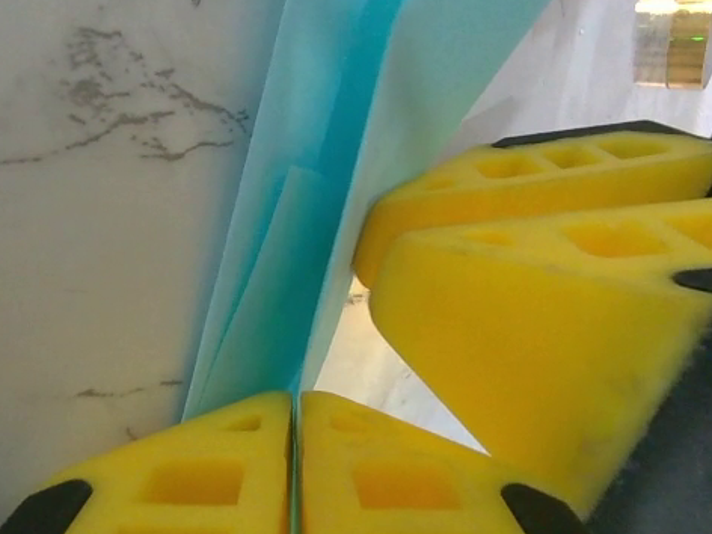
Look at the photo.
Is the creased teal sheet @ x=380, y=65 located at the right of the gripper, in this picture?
yes

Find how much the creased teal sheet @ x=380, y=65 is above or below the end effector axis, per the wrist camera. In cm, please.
5.2 centimeters up

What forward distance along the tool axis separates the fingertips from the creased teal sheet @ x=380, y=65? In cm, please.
approximately 2.0 centimeters

